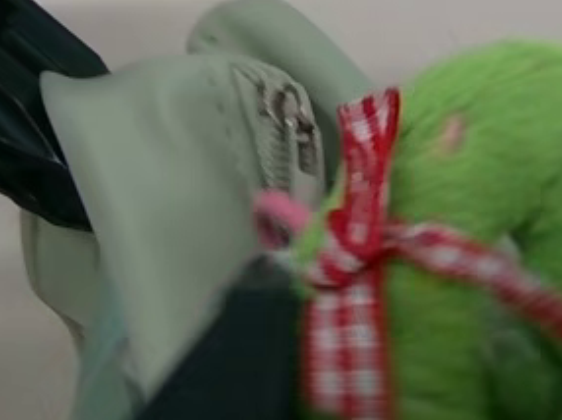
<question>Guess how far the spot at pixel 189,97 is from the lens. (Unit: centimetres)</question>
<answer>13.3</answer>
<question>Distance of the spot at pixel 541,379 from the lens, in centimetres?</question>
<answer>7.8</answer>
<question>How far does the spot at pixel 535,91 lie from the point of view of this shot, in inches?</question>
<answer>3.3</answer>
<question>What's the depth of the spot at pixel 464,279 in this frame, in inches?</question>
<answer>3.0</answer>
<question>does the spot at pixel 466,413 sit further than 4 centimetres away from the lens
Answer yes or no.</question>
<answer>yes</answer>
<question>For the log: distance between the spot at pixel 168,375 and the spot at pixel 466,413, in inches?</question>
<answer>1.1</answer>
